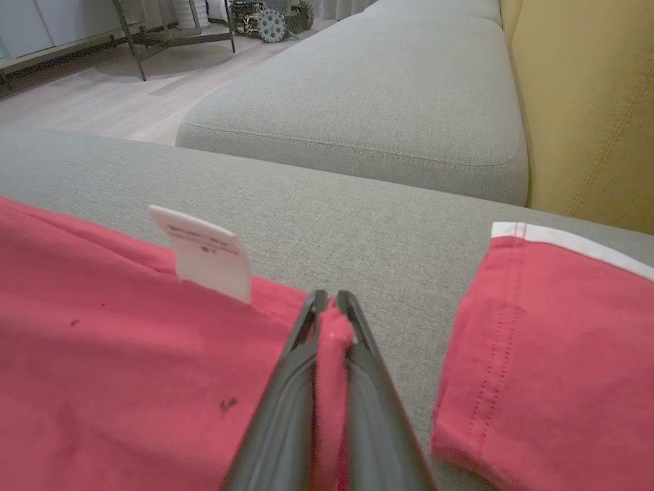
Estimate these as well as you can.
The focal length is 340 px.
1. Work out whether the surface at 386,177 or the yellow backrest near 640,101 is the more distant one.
The surface at 386,177
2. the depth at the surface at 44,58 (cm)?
196.8 cm
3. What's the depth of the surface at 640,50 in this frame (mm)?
291 mm
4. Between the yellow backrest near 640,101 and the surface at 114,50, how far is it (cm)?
316.6 cm
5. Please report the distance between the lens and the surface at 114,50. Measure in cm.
253.0 cm
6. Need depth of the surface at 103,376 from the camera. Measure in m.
0.148 m
